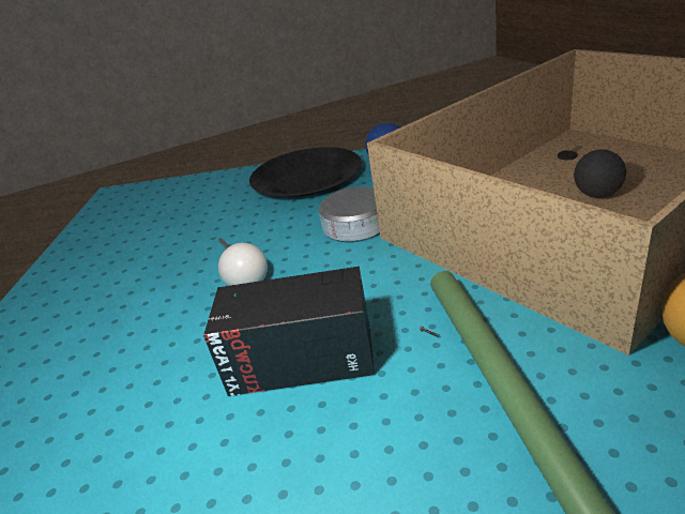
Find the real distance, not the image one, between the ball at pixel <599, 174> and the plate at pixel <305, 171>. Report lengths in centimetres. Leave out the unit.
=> 42.2
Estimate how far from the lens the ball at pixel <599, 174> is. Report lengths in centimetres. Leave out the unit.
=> 58.4
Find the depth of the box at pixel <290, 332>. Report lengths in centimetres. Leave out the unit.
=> 41.6
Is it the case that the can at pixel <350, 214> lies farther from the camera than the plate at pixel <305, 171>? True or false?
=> false
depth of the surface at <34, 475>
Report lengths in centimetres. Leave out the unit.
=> 41.8
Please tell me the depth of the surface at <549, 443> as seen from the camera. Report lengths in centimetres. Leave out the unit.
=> 33.4
